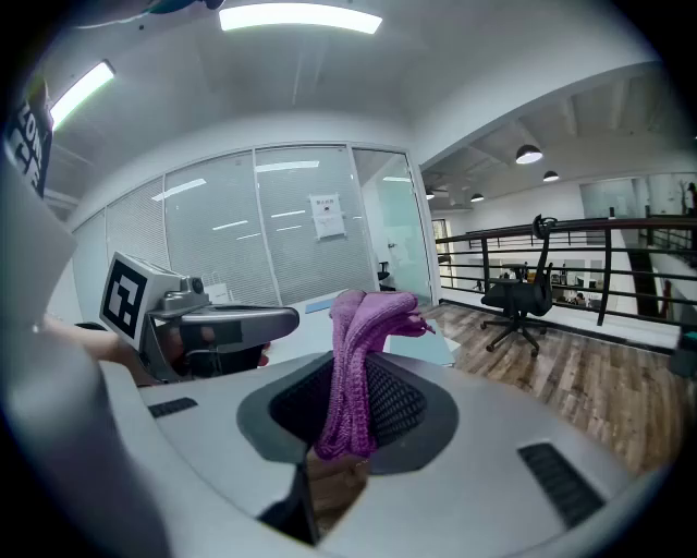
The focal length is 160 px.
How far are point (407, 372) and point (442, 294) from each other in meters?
2.798

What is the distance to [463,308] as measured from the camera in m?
2.016

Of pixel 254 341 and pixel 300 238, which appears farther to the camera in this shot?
pixel 300 238

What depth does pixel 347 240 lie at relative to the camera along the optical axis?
1.861 meters

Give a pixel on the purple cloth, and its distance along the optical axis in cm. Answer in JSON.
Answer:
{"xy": [358, 366], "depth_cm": 9.1}

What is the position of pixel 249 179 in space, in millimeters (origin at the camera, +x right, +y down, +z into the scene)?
(-1084, -1007, 1448)

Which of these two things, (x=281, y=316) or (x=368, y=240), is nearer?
(x=281, y=316)

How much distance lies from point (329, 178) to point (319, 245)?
2.669ft

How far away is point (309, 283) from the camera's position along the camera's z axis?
5.665ft

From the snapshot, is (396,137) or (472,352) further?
(396,137)

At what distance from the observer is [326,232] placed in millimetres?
1768

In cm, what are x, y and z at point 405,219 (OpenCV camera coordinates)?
(88.0, -88.6, 254.9)

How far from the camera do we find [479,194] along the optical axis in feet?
14.237

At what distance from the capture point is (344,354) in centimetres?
9.5

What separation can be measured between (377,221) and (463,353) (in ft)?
9.322

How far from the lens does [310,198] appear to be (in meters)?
1.690

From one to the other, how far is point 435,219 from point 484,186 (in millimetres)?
2307

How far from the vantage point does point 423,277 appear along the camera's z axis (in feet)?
8.236
